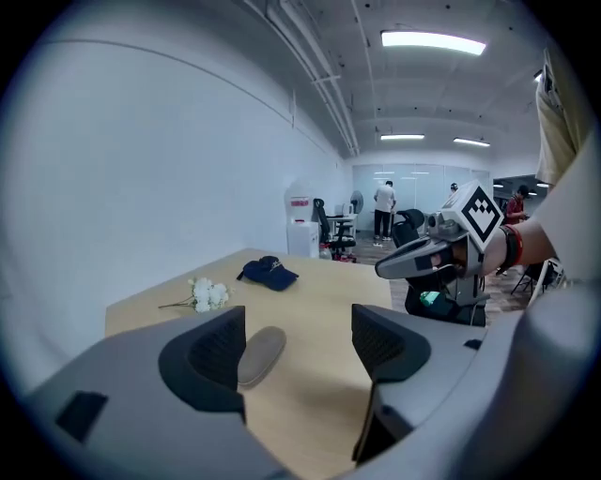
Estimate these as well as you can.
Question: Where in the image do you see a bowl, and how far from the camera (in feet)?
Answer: no bowl visible

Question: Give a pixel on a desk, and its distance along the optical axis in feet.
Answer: x=319, y=295, 2 feet

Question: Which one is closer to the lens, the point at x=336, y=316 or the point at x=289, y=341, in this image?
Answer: point at x=289, y=341

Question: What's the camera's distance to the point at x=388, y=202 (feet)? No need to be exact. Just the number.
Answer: 12

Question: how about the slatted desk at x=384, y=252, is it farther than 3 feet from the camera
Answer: not visible

